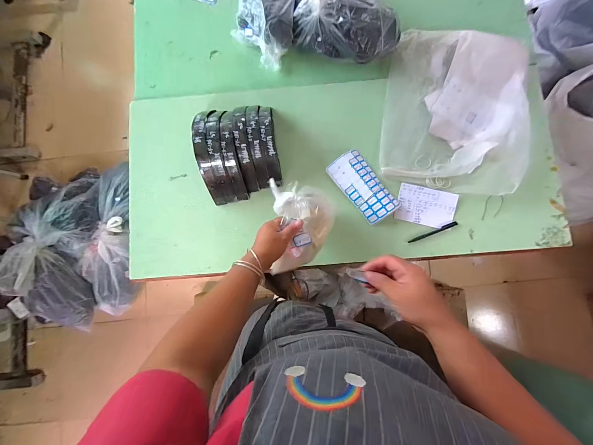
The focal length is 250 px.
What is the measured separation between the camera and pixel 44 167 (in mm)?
1434

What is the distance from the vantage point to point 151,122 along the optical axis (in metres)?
0.711

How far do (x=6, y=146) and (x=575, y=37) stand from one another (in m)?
2.921

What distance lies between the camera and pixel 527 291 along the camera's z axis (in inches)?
55.63

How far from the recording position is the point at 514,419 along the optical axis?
27.1 centimetres

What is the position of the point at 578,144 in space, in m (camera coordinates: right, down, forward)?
(1.195, -0.332, 1.063)

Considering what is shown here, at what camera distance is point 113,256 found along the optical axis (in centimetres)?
125.5

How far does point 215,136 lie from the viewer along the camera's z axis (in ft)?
1.985

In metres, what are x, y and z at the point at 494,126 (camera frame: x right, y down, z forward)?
(0.531, -0.258, 0.673)

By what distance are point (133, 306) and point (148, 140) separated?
3.539 feet

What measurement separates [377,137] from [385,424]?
2.254ft

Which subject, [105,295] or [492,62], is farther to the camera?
[105,295]

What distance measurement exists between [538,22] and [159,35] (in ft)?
5.307

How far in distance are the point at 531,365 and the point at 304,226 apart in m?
1.199

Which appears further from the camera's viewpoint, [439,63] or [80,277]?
[80,277]

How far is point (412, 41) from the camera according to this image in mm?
696

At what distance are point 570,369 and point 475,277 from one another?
2.125 feet

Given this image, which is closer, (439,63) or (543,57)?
(439,63)

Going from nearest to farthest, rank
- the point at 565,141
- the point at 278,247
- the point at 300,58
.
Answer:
the point at 278,247 < the point at 300,58 < the point at 565,141

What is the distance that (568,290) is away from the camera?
136.5cm

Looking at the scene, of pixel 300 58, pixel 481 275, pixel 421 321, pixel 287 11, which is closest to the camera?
pixel 421 321

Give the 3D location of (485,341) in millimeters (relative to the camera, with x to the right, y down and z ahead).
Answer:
(926, 580, 1225)

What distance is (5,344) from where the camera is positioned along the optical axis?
126.9cm
